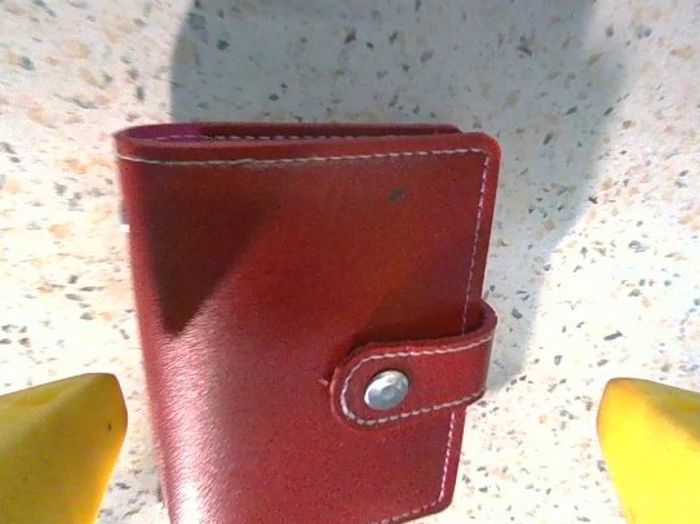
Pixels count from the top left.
gripper translation to the card holder seen at (308, 257)	10 mm left, 23 mm up and 14 mm forward.
TCP to the round metal stud seen at (388, 387) along tool axis	11 mm.
